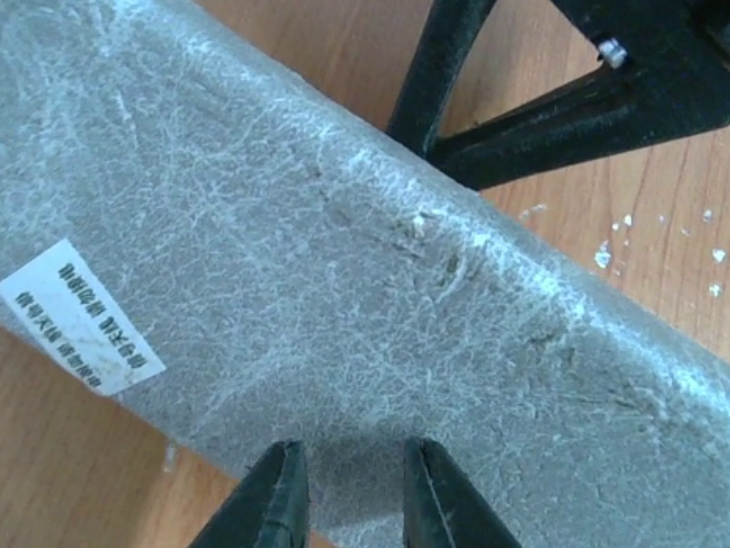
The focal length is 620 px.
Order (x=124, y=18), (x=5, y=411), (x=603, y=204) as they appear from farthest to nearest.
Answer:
(x=603, y=204) → (x=5, y=411) → (x=124, y=18)

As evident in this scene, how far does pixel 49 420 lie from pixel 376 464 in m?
0.076

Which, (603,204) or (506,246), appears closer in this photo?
(506,246)

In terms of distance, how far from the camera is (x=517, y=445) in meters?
0.099

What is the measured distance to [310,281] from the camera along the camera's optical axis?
9.6 centimetres

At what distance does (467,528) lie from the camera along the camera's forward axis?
67 mm

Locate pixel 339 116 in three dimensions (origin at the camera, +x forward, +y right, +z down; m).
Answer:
(0.090, -0.004, -0.023)

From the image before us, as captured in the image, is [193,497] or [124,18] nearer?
[124,18]

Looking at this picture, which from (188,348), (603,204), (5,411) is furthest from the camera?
(603,204)

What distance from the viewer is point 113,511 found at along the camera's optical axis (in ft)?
0.434

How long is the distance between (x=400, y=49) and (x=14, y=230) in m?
0.126

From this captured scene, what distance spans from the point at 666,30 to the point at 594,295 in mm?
54

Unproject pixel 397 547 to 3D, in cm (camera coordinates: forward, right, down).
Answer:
(11.3, 0.6, 5.0)

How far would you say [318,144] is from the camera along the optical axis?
0.283 feet

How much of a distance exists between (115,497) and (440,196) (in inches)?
3.91

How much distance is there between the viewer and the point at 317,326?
10.0 cm

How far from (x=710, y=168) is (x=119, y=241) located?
0.195 m

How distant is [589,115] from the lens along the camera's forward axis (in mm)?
128

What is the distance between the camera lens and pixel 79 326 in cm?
11.1

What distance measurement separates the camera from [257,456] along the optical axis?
0.115 metres

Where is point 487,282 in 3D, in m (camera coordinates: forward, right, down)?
(0.089, 0.018, 0.001)

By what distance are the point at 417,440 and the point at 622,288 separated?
0.387 feet

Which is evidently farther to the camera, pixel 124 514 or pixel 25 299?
pixel 124 514
